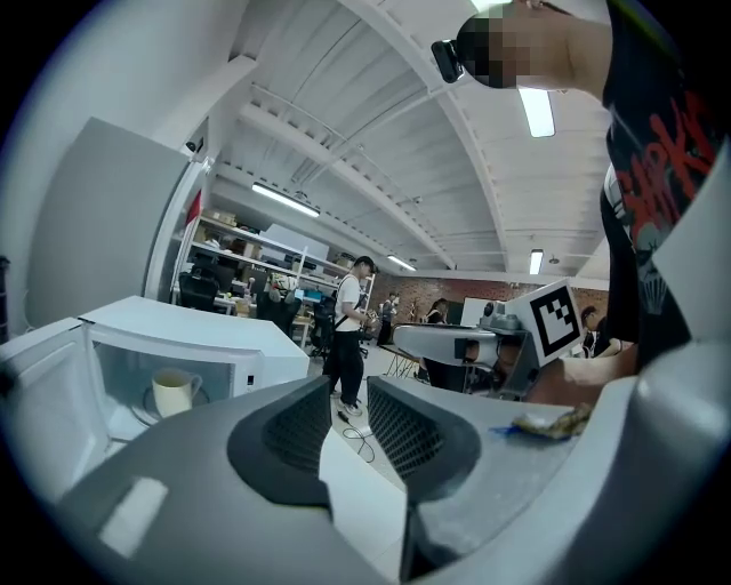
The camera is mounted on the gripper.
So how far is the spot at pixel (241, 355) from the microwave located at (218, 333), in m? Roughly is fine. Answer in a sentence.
The real-world distance between the spot at pixel (241, 355) and the microwave located at (218, 333) is approximately 0.09 metres.
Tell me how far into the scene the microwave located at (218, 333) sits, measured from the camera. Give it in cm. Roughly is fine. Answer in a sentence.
The microwave located at (218, 333) appears at a camera distance of 29 centimetres.
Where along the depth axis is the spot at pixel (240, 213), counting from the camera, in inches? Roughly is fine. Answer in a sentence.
From the lens, the spot at pixel (240, 213) is about 123 inches away.
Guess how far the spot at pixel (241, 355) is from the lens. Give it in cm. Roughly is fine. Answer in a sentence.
The camera sees the spot at pixel (241, 355) at a depth of 27 centimetres.
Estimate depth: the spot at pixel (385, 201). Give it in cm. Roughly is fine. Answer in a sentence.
The spot at pixel (385, 201) has a depth from the camera of 259 centimetres.
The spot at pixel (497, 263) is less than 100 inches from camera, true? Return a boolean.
False
